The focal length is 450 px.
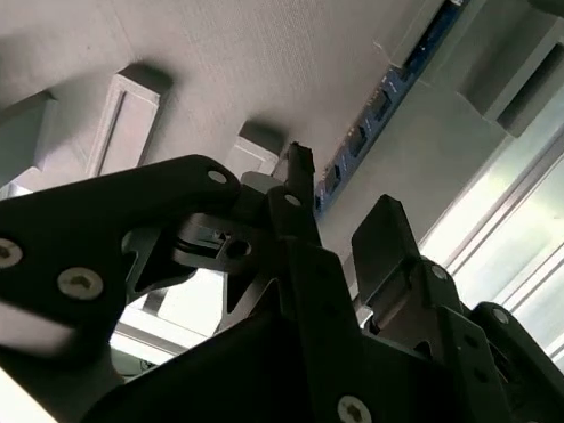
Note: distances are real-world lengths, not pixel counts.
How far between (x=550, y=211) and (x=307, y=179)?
122 millimetres

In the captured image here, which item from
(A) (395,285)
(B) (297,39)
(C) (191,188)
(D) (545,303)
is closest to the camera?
(C) (191,188)

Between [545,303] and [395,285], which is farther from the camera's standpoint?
[545,303]

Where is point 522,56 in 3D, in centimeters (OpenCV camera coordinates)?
(7.5, -4.8, 13.7)

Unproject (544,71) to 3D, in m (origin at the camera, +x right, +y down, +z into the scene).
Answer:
(0.082, -0.044, 0.137)

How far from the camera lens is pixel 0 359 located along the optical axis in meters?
0.07

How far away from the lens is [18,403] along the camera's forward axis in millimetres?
64

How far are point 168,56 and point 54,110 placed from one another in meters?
0.05

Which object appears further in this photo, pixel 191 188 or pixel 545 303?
pixel 545 303

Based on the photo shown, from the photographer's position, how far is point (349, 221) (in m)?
0.19

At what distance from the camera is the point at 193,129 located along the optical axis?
17.9cm

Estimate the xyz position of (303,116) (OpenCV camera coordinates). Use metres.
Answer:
(0.008, -0.036, 0.172)

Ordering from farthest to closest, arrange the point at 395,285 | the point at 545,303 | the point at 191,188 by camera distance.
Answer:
the point at 545,303 → the point at 395,285 → the point at 191,188

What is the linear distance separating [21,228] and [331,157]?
124 millimetres

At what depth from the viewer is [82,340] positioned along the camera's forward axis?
0.07 meters

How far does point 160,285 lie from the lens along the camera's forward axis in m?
0.10

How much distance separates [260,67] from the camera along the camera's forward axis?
0.16m

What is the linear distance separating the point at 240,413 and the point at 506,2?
15.0 cm

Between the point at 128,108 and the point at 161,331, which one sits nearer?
the point at 128,108

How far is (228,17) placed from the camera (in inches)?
6.18

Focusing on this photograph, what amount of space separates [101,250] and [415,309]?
0.07 m

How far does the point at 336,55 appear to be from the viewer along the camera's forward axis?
0.16 meters

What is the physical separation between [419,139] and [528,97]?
0.04m
